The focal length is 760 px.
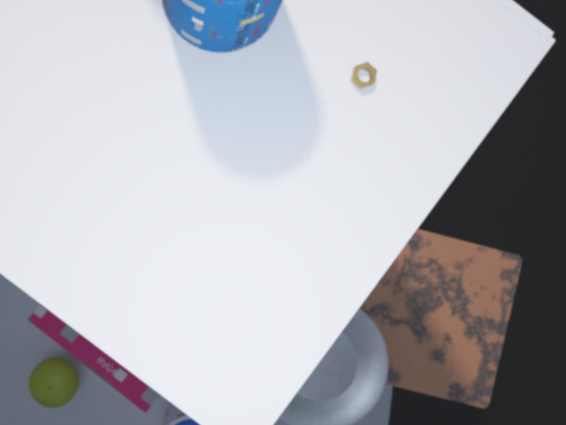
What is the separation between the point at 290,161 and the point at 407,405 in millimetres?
1509

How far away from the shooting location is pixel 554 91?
6.230 ft

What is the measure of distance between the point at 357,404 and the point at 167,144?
2.358 feet

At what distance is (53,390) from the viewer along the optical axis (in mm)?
956

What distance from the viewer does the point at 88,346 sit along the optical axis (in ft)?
3.224

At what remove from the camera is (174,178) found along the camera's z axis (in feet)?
1.379

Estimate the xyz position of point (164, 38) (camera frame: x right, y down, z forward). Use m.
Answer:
(-0.066, -0.097, 0.421)

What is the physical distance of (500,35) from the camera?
1.467ft

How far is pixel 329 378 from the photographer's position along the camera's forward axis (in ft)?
3.470

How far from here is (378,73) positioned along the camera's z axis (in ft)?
1.434

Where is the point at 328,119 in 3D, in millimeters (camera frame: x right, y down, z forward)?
(26, -53, 433)

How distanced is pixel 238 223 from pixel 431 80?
0.137 meters

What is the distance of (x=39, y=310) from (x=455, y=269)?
0.569 meters

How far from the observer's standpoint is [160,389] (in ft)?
1.364

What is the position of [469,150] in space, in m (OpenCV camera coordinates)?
(0.106, -0.035, 0.443)

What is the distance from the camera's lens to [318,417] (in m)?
1.046
